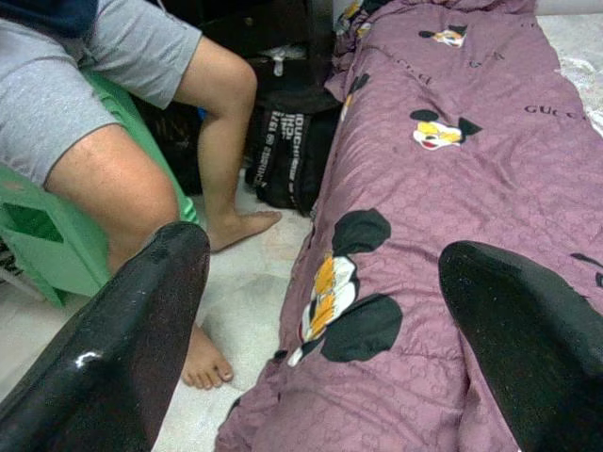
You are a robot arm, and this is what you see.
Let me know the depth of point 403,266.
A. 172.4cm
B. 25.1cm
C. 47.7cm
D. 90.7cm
C
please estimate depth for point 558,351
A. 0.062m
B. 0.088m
A
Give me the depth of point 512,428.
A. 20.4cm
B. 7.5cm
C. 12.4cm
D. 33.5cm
B
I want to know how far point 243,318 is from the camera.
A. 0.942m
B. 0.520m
A
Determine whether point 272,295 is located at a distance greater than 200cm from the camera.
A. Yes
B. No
B
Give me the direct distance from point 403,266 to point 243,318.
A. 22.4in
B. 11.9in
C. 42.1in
A
